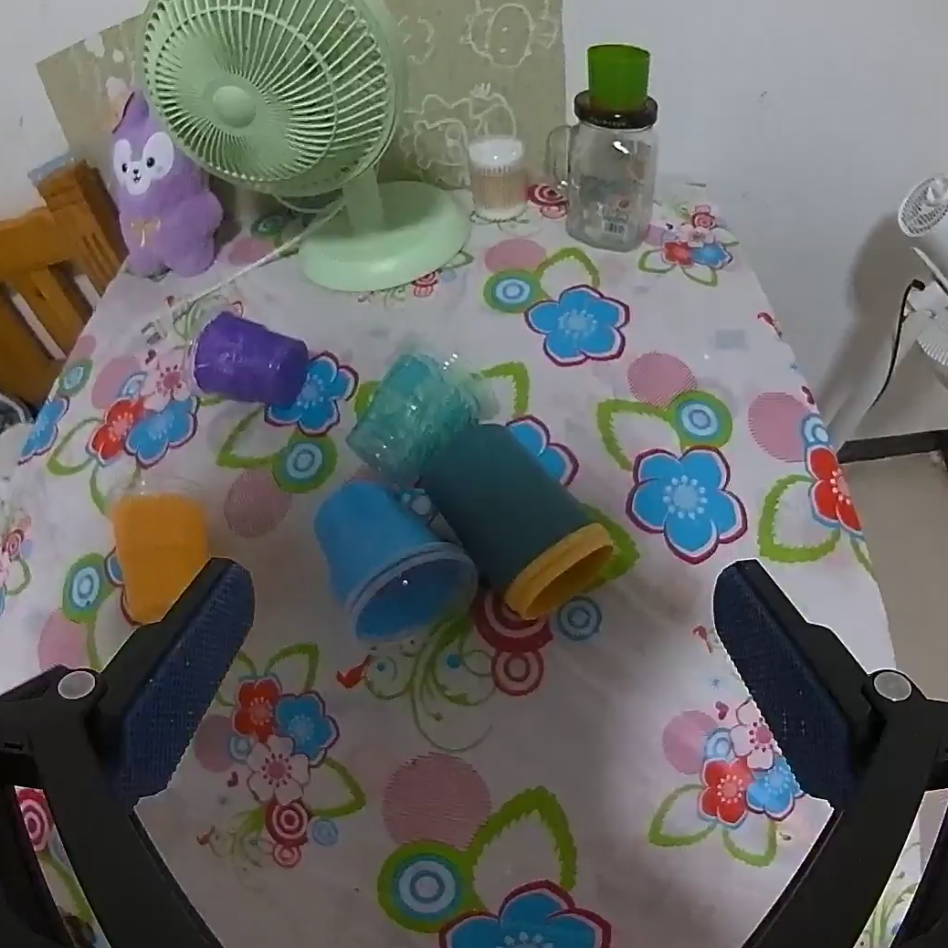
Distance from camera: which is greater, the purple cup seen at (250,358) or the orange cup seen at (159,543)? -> the purple cup
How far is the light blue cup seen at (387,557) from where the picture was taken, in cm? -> roughly 26.4 cm
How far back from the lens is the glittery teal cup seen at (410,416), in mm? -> roughly 336 mm
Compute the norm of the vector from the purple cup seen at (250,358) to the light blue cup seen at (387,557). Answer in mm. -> roughly 205 mm
